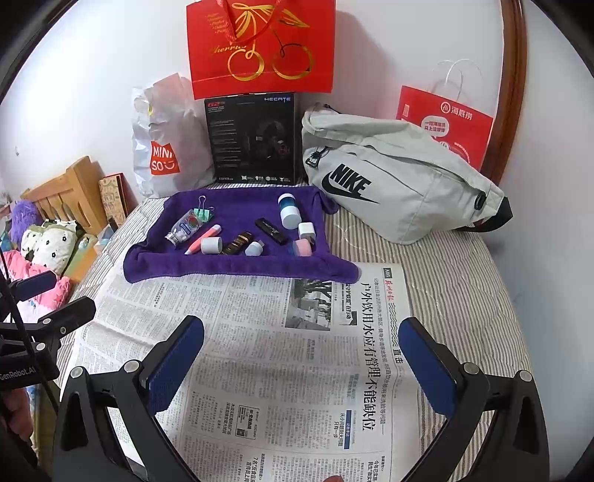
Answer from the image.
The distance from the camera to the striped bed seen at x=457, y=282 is 13 in.
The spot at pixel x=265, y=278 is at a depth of 14 in.
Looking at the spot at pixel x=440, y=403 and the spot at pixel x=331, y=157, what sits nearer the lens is the spot at pixel x=440, y=403.
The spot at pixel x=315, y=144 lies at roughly 19 in from the camera.
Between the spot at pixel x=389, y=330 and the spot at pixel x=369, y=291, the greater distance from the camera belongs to the spot at pixel x=369, y=291.
